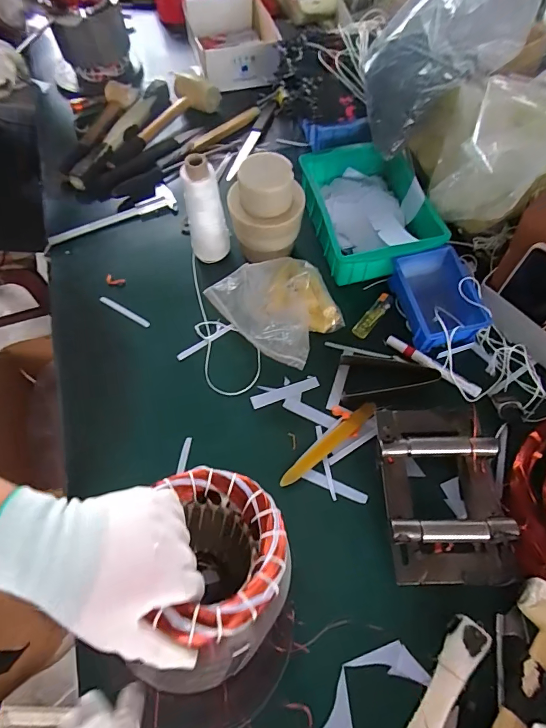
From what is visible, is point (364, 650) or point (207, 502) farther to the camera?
point (364, 650)

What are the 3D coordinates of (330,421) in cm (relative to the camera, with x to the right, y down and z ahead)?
(7.9, 7.8, 54.9)

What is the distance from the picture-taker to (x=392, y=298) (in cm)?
62.6

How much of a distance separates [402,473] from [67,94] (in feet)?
3.408

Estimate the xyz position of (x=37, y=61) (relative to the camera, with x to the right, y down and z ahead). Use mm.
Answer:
(-492, -632, 841)

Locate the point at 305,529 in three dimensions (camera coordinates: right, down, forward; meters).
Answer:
(0.039, 0.200, 0.490)

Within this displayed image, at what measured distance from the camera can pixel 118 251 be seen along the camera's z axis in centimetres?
69.4

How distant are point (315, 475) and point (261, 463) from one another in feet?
0.237

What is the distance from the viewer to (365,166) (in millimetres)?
699

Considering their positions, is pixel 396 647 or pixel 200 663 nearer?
pixel 200 663

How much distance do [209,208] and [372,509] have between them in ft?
1.524

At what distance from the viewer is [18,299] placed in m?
1.589

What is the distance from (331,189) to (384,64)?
0.622 ft

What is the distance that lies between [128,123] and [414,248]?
0.606 m

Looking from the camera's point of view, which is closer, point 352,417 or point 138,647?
point 138,647

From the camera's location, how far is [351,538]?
481mm

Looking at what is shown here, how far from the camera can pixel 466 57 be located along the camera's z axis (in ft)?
1.895

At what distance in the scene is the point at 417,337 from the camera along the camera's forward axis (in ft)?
1.908

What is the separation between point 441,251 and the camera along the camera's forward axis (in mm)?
602

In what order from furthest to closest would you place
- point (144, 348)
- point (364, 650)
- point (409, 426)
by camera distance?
point (144, 348), point (409, 426), point (364, 650)

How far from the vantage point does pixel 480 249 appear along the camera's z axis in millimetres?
626

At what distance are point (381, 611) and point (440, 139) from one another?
69.4 cm

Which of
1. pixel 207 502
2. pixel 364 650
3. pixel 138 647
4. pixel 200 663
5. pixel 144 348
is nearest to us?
pixel 138 647
